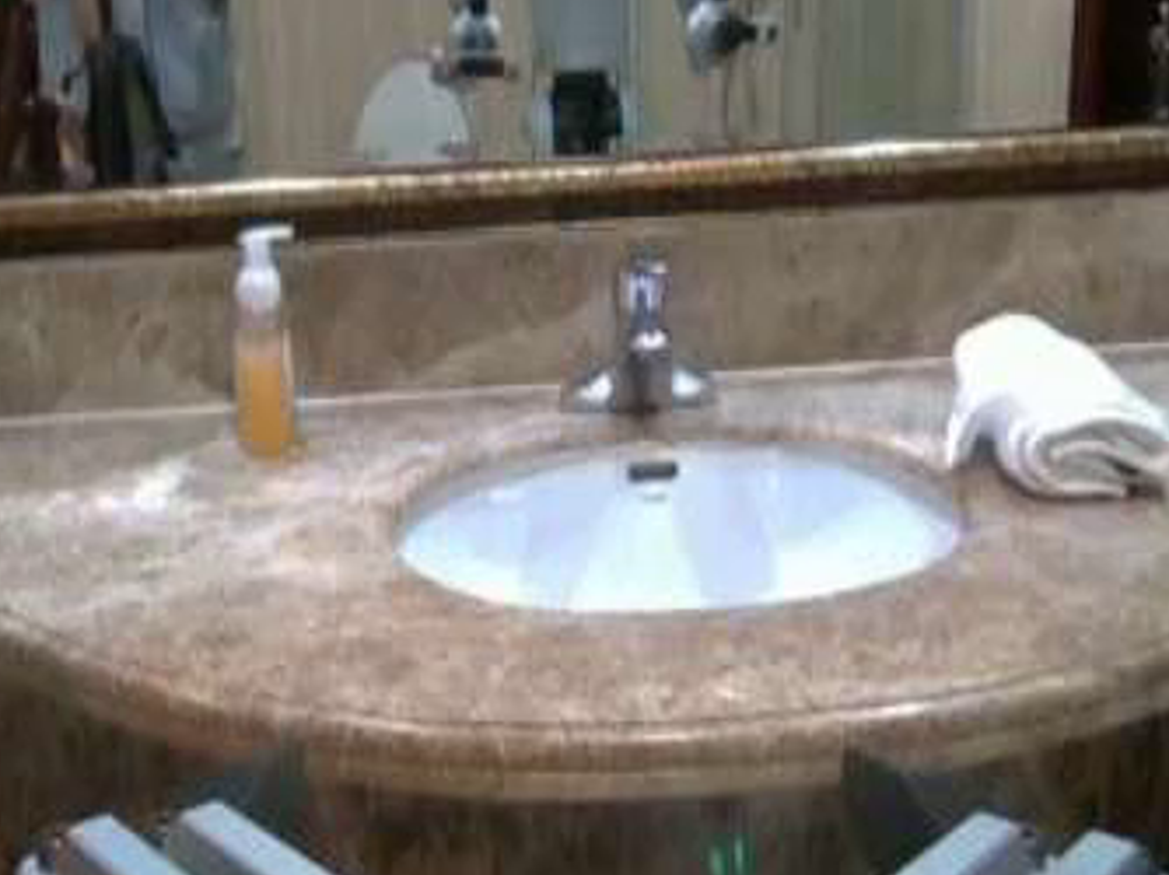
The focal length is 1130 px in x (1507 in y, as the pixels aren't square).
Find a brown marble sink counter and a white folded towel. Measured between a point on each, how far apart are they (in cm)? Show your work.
Brown marble sink counter: at (15, 596), depth ≈ 80.3 cm
White folded towel: at (1055, 411), depth ≈ 85.0 cm
Offset in the image plane ≈ 77.2 cm
Depth offset = 85.0 - 80.3 = 4.7 cm
Straight-line distance = √(offset in the image plane² + depth offset²) = √(77.2² + 4.7²) = 77.3 cm
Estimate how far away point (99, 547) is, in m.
0.874
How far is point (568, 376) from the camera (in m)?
1.144
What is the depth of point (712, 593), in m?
0.821
